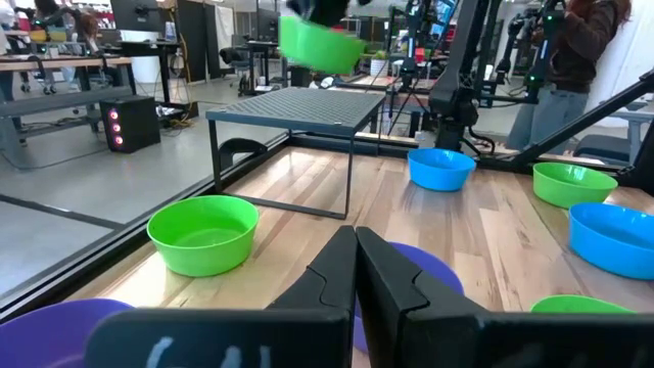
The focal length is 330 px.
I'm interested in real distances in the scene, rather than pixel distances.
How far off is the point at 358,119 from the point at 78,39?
2930 mm

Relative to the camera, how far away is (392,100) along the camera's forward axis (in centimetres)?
175.2

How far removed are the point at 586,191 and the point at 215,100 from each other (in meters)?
3.76

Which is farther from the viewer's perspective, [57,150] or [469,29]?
[57,150]

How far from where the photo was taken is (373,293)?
0.08 meters

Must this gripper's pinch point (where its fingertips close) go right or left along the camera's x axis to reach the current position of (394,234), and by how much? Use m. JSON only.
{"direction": "right", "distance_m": 0.078}

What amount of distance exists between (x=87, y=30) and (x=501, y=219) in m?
3.12

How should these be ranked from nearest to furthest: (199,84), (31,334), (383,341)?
1. (383,341)
2. (31,334)
3. (199,84)

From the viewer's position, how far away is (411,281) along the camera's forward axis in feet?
0.23

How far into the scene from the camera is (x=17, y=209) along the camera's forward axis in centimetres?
207.2

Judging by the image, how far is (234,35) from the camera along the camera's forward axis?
12.417 feet

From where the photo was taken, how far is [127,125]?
3.03 metres

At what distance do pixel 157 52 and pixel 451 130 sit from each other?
3318mm

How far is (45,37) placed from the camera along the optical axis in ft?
7.40

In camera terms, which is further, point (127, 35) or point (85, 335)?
point (127, 35)

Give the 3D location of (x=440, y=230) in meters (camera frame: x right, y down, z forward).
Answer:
(0.156, 0.060, 0.461)

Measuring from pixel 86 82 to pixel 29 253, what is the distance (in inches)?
79.76

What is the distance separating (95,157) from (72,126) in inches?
33.58

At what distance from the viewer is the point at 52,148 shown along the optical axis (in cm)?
305.2

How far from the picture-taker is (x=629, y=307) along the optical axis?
336 millimetres

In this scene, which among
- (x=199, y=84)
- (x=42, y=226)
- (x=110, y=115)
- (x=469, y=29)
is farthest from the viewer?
(x=199, y=84)

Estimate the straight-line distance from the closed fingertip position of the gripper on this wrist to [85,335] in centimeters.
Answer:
26.2

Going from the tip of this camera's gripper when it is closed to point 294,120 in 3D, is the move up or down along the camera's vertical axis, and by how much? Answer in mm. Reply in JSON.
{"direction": "up", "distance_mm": 110}

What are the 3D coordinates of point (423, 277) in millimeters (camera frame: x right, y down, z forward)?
(20, 19, 71)

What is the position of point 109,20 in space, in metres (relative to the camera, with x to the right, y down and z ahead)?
(-1.971, -1.494, 2.942)

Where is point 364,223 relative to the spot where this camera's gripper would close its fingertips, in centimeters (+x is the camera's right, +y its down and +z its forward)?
(3.9, 3.2, 36.1)

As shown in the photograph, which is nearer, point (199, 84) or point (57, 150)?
point (57, 150)
